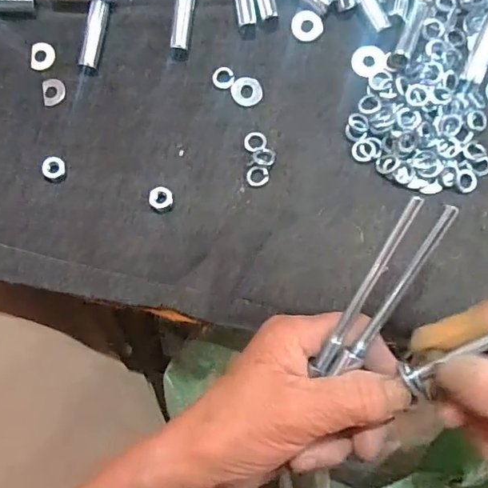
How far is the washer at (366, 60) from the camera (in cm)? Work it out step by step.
Endpoints: (350, 61), (386, 61)
True span ≈ 2.2 cm
Span in the image = 386 - 350 = 36 px
Focal length ≈ 500 px
Distance = focal length · true span / span in the image = 500 · 2.2 / 36 = 30.6 cm
